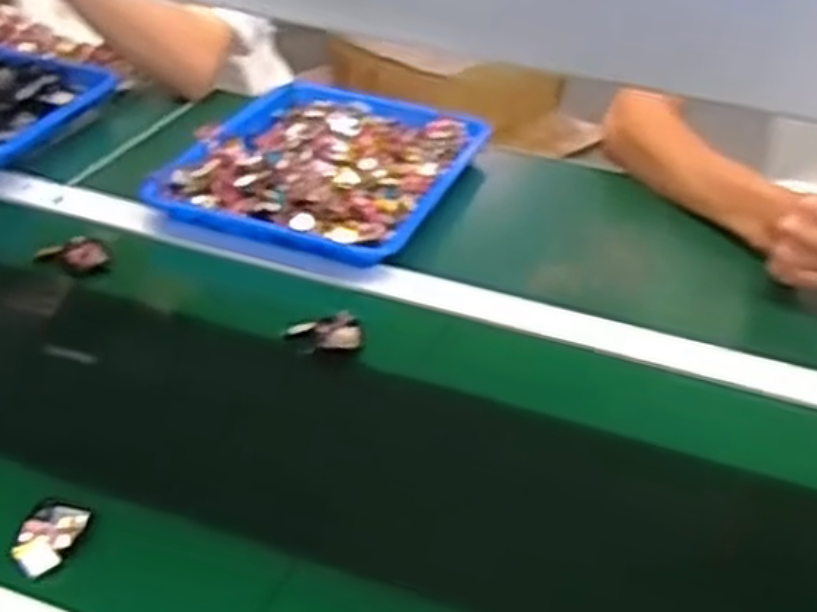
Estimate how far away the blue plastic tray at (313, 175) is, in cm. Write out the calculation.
Endpoints: (139, 194), (490, 130)
True size ~ 35.1 cm
Size in the image = sqrt((490 - 139)**2 + (194 - 130)**2) = 357 px
Focal length ~ 1030 px
Depth = focal length * true size / size in the image = 1030 * 35.1 / 357 = 101.3 cm
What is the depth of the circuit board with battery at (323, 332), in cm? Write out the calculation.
Endpoints: (284, 341), (362, 325)
True size ~ 6.4 cm
Size in the image = sqrt((362 - 284)**2 + (341 - 325)**2) = 80 px
Depth = focal length * true size / size in the image = 1030 * 6.4 / 80 = 82.4 cm
